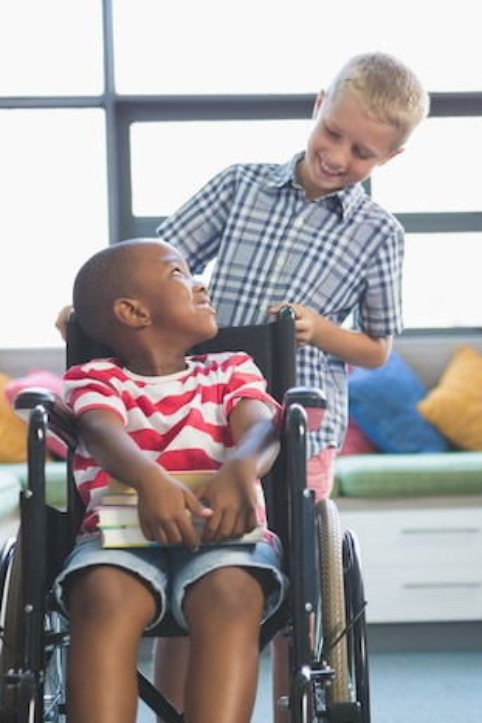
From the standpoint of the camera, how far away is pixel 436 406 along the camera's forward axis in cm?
415

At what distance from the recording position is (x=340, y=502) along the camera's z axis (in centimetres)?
369

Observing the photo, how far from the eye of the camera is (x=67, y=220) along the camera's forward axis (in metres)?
4.59

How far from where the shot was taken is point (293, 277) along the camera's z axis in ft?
6.92

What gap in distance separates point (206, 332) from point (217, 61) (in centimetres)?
310

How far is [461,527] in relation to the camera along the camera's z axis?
3.67m

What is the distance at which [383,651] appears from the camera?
12.2 feet

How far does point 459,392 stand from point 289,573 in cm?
273

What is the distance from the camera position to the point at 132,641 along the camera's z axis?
1375 mm

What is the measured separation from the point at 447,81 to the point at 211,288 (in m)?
2.78

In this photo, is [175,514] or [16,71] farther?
[16,71]

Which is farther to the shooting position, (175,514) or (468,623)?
(468,623)

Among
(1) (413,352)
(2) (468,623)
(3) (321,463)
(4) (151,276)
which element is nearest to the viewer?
(4) (151,276)

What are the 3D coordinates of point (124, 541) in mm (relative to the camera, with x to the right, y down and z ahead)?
(-139, 214, 1464)

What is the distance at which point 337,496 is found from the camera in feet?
12.2

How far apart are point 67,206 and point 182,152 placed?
1.55 feet

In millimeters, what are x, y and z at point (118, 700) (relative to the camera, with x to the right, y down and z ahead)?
(-132, 366, 1318)

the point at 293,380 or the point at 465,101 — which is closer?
the point at 293,380

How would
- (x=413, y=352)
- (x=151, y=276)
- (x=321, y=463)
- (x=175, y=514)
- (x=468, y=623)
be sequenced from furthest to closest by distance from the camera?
1. (x=413, y=352)
2. (x=468, y=623)
3. (x=321, y=463)
4. (x=151, y=276)
5. (x=175, y=514)

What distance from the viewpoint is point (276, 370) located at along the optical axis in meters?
1.84

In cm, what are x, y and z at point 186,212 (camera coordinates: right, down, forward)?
(-10, -26, 220)

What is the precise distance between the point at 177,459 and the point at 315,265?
62cm

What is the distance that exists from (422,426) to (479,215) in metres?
0.93
